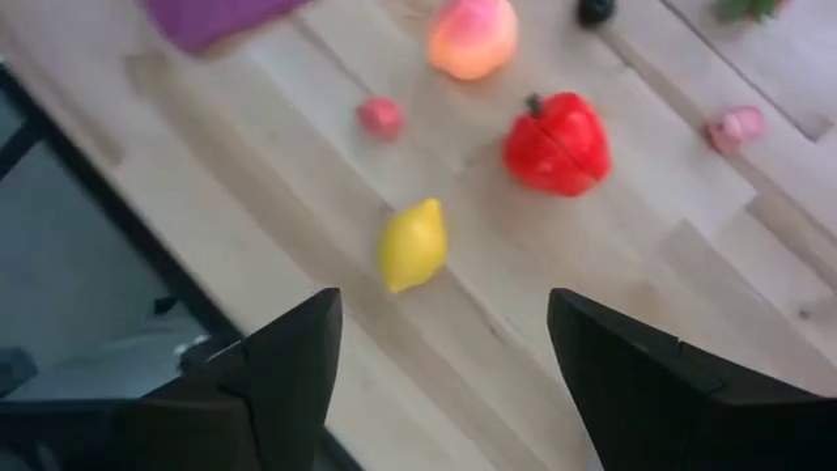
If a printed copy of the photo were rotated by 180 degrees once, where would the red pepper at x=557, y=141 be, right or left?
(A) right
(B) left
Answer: B
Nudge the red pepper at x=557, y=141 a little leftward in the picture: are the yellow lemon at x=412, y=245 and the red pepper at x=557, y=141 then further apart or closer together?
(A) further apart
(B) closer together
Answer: B
